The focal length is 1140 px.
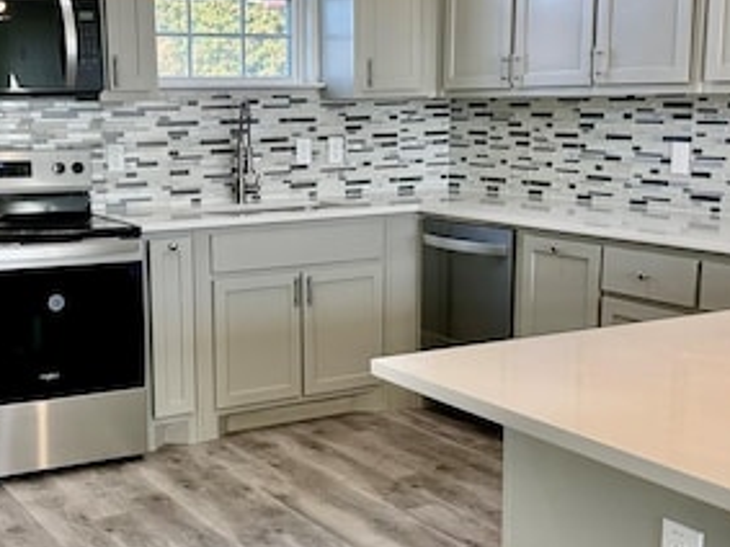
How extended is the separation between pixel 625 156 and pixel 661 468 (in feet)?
10.9

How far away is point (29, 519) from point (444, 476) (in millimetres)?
1430

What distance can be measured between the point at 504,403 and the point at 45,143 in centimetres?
307

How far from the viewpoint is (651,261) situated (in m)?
3.85

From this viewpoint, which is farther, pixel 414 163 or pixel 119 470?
pixel 414 163

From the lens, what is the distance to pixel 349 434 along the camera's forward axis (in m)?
4.52

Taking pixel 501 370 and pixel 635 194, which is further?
pixel 635 194

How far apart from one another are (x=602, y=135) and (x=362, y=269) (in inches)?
43.8

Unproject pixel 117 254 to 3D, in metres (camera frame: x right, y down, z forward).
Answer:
(-0.87, -0.07, 3.98)

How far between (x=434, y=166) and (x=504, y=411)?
12.4ft

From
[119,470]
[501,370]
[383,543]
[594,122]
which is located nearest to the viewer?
[501,370]

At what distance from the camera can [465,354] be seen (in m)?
2.14

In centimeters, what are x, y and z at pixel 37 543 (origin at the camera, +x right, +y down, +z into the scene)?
(-99, 81, 336)

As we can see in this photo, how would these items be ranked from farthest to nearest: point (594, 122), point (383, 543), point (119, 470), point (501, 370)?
1. point (594, 122)
2. point (119, 470)
3. point (383, 543)
4. point (501, 370)

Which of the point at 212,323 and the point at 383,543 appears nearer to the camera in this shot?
the point at 383,543

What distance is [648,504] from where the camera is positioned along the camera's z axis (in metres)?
1.80

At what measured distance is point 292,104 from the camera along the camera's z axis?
5000mm

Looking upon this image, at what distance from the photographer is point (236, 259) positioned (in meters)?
4.34

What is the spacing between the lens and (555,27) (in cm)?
452

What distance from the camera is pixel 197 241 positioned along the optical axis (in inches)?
168

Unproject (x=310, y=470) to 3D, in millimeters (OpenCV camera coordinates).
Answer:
(-196, 710, 4076)

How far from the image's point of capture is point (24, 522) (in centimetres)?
352

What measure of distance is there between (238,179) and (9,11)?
4.04 feet
